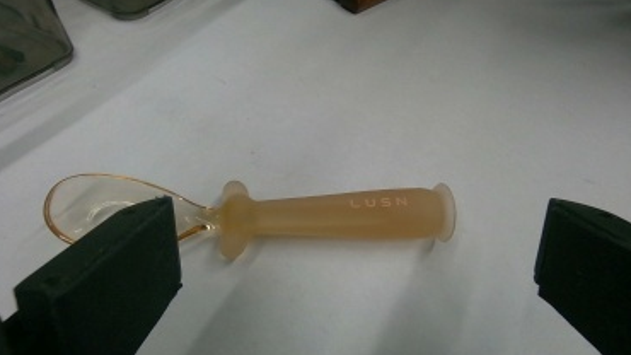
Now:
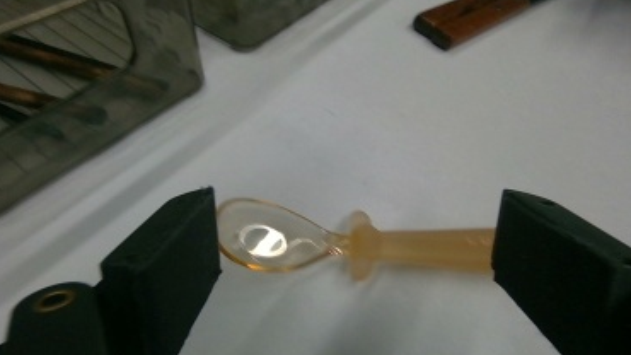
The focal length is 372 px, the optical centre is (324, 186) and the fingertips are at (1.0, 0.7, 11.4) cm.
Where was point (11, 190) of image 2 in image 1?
out of view
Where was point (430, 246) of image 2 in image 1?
[311, 213]
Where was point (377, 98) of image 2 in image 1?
[275, 63]
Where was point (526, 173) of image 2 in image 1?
[431, 131]
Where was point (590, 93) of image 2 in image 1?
[504, 51]
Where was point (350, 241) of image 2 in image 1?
[221, 214]
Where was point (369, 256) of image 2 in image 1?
[242, 230]
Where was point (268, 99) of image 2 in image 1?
[150, 69]
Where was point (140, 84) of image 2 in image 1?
out of view
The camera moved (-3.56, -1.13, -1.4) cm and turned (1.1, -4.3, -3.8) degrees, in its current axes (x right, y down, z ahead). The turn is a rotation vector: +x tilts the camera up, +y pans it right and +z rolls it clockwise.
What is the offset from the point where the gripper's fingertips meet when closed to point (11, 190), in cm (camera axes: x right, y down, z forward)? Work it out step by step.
Match in image 1: out of view, so can't triangulate
Estimated depth ≈ 13.8 cm
Right of the camera ≈ -11.8 cm
Down from the camera ≈ 0.1 cm
From the fingertips = (right, down, depth) - fingertips = (-11.8, 0.1, 13.8) - (1.0, 0.7, 11.4) = (-12.8, -0.6, 2.4) cm
If I closed now, would that point be between the fingertips? no
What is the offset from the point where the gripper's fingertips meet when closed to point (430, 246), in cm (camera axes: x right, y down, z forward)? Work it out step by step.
Match in image 1: (311, 213)
Lens distortion: small
Without the rotation = (311, 213) rotated by (-1.1, 4.3, 3.8) degrees = (337, 220)
Disparity in x = 337 - 430 = -93 px
Pixels from centre = 337 - 324 = 13 px
Depth = (focal length × move right - pixels from centre × move ahead) / disparity = (372 × (-3.56) - 13 × (-1.4)) / (-93) = (-1324.32 - (-18.2)) / (-93) = -1306.12 / (-93) = 14.0 cm
Right of the camera = (x - centre x) × depth / focal length = (430 - 324) × 14.0 / 372 = 4.0 cm
Down from the camera = (y - centre y) × depth / focal length = (246 - 186) × 14.0 / 372 = 2.3 cm
From the fingertips = (right, down, depth) - fingertips = (4.0, 2.3, 14.0) - (1.0, 0.7, 11.4) = (3.0, 1.6, 2.6) cm
If I closed now, would that point be between the fingertips? no
